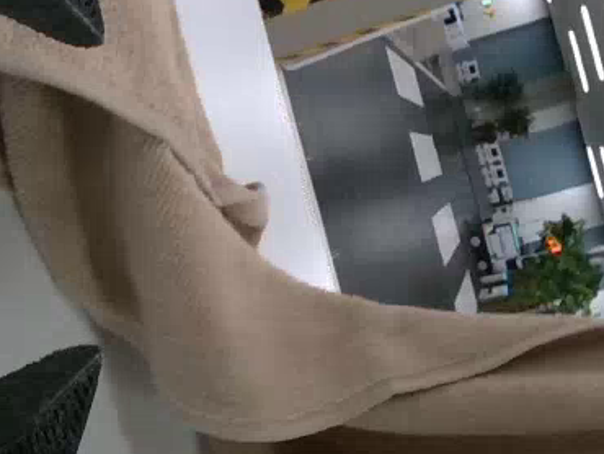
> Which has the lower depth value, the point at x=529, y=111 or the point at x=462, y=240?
the point at x=462, y=240
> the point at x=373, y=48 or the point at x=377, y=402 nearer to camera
the point at x=377, y=402
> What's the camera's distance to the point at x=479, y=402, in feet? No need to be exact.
1 foot
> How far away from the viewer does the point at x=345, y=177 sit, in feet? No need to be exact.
13 feet
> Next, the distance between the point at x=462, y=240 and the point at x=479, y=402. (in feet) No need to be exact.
28 feet
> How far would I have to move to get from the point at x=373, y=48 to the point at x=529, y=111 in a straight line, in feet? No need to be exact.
19 feet
